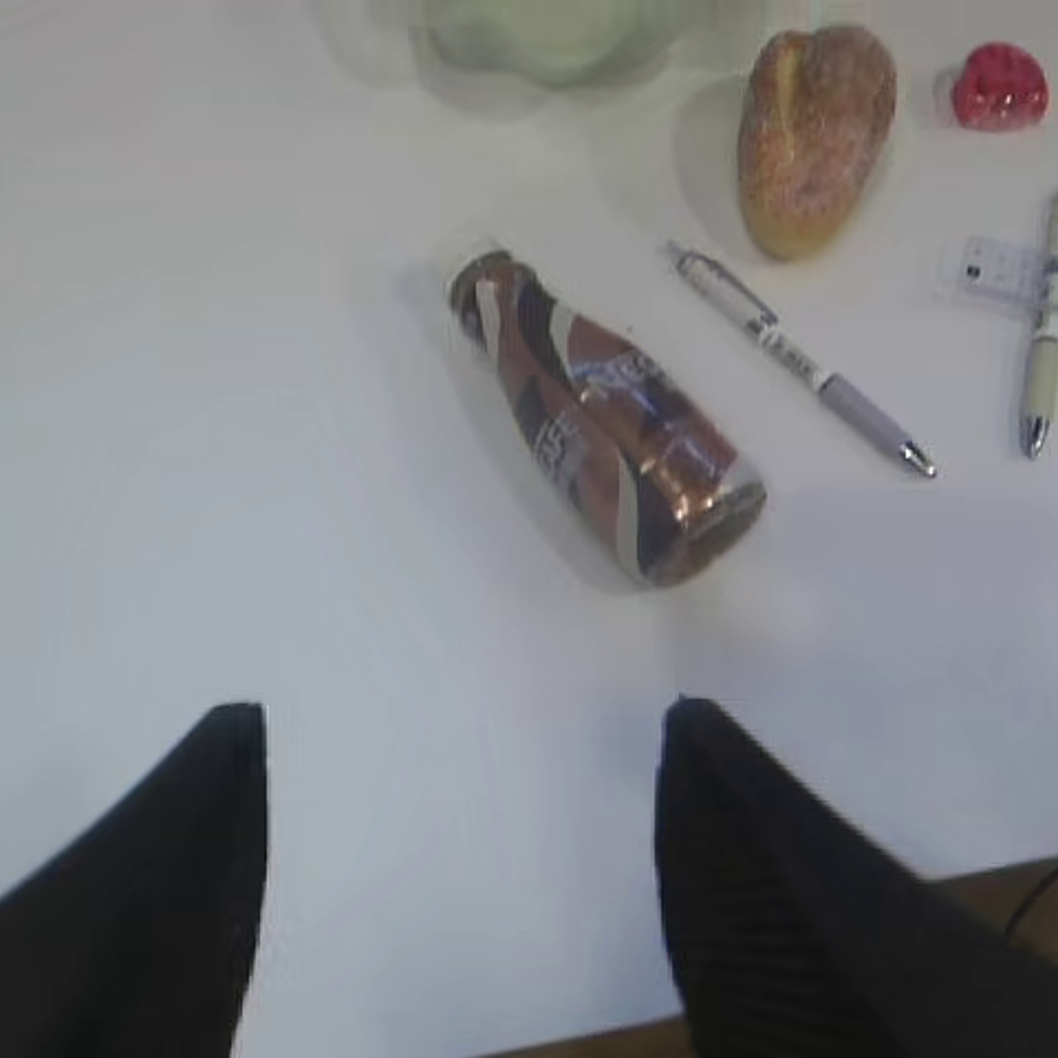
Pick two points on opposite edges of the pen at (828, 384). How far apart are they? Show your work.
Physical size ≈ 15.0 cm
Endpoints: (671, 243), (932, 477)
Apparent size = √((932 − 671)² + (477 − 243)²) = 351 px
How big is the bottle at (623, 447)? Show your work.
Physical size ≈ 15.2 cm
Endpoints: (459, 271), (720, 552)
Apparent size = √((720 − 459)² + (552 − 271)²) = 384 px
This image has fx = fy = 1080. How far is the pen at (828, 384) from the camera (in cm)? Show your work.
Depth = focal length × physical size ÷ apparent size = 1080 × 15.0 ÷ 351 = 46.2 cm
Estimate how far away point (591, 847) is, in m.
0.375
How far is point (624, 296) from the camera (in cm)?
47.5
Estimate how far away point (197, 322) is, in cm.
47.7
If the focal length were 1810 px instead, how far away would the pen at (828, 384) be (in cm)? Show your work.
Depth = focal length × physical size ÷ apparent size = 1810 × 15.0 ÷ 351 = 77.4 cm
